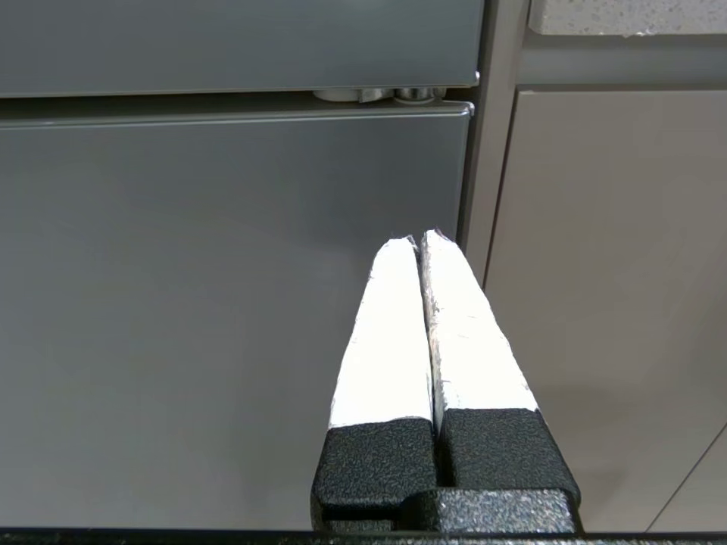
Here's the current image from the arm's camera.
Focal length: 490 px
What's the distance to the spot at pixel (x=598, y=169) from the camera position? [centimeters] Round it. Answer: Approx. 35 cm.
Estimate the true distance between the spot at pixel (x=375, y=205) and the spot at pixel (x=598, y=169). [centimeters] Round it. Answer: Approx. 20 cm.
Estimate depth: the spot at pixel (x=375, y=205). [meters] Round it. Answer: Approx. 0.24 m.
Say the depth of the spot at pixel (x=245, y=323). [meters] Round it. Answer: Approx. 0.27 m.
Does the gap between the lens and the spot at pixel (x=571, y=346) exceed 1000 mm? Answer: No.
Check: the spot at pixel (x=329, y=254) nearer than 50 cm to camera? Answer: Yes.
